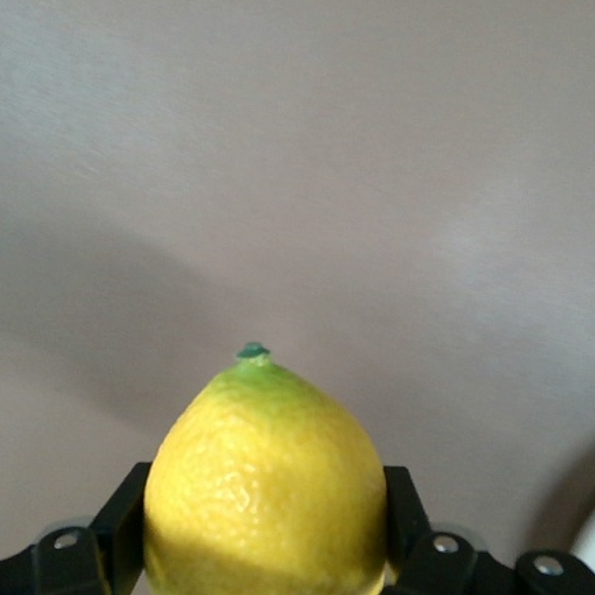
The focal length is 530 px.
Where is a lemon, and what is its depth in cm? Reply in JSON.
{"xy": [265, 487], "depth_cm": 11.8}
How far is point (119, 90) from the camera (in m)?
0.24
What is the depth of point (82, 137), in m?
0.24
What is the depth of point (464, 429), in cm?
27.4
